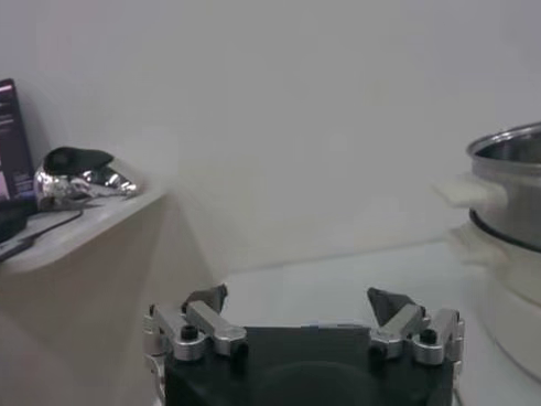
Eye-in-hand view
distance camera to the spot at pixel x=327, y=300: 565 mm
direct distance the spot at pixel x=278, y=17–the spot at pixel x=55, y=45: 413 mm
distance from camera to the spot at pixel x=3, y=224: 521 mm
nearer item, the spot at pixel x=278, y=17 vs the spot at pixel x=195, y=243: The spot at pixel x=278, y=17
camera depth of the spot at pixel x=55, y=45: 677 mm
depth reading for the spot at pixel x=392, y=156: 646 mm
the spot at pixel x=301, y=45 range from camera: 623 mm
